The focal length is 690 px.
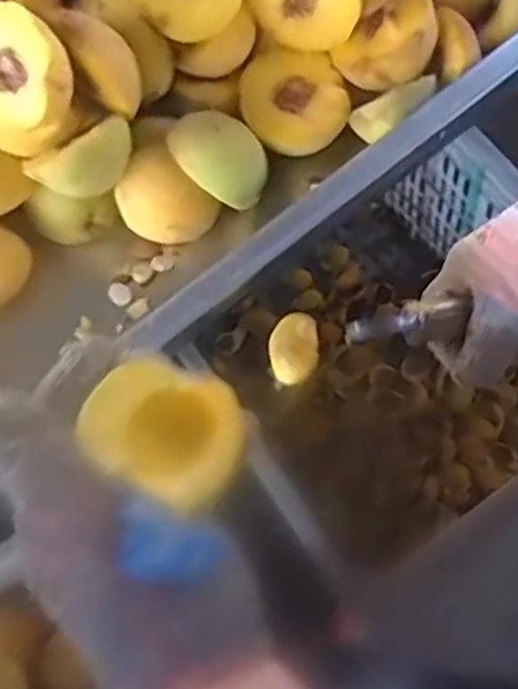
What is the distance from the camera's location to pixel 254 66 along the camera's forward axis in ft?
1.63

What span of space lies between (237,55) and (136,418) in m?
0.30

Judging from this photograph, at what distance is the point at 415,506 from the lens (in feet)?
2.39

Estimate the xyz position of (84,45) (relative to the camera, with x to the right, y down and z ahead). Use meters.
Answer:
(-0.096, -0.173, 0.452)

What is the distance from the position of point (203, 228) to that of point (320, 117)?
0.355 ft

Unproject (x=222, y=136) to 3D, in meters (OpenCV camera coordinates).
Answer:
(-0.018, -0.131, 0.470)

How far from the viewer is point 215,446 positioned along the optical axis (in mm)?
297

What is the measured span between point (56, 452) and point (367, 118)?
1.042 feet

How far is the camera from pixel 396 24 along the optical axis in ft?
1.53

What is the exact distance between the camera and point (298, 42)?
49.0 centimetres

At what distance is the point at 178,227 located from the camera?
0.49 metres

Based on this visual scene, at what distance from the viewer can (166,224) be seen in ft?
1.59

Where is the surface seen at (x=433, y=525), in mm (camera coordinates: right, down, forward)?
(195, 201, 722)

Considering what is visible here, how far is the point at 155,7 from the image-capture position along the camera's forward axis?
0.47 m

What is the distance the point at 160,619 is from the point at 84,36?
35.3 centimetres

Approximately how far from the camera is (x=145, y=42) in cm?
48.2
